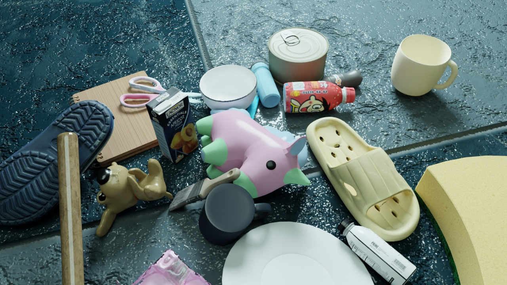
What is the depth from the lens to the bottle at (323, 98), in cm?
71.8
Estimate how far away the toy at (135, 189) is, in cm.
57.5
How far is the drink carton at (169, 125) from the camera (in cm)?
63.0
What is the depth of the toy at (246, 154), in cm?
61.9
